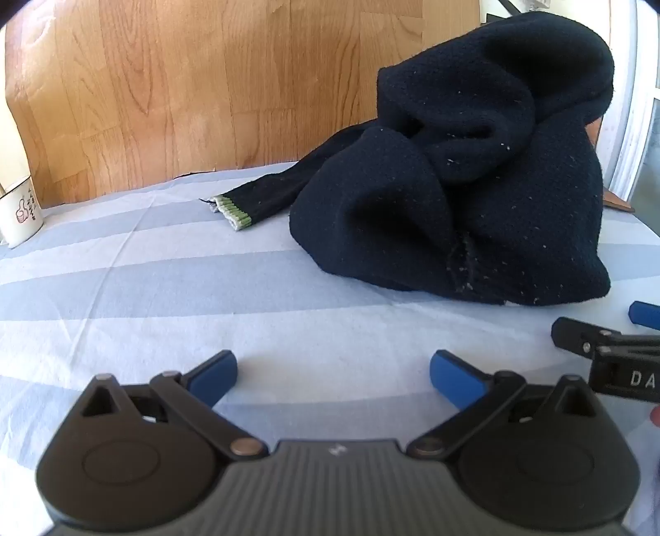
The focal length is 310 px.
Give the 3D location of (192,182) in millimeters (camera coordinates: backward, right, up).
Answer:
(-357, -190, 133)

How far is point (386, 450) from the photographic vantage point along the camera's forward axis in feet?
0.189

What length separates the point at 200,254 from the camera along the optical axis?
0.760 ft

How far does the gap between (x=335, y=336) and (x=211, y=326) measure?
7.6cm

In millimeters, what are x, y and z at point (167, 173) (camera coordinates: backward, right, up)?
(-387, -253, 166)

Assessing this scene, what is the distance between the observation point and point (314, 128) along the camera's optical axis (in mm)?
401

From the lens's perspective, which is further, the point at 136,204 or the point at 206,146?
the point at 206,146

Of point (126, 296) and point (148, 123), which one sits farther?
point (148, 123)

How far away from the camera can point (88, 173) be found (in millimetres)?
343

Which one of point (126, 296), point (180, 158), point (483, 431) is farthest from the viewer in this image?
point (180, 158)

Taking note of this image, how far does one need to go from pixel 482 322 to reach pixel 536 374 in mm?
50

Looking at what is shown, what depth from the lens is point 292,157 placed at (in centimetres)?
42.4

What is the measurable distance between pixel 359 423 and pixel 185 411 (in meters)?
0.089

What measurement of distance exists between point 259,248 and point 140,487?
0.686ft

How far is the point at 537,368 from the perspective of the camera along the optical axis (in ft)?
0.504

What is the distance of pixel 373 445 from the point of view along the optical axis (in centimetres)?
6.0

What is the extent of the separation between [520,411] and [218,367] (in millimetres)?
115

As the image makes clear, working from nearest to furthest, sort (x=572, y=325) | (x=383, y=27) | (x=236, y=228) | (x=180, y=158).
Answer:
(x=572, y=325) < (x=236, y=228) < (x=383, y=27) < (x=180, y=158)

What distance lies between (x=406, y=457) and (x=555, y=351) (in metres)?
0.168

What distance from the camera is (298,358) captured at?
16.2cm

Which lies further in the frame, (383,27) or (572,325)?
(383,27)

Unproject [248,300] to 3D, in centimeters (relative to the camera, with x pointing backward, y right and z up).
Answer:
(-19.4, -5.8, -1.0)

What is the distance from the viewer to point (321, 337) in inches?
6.81
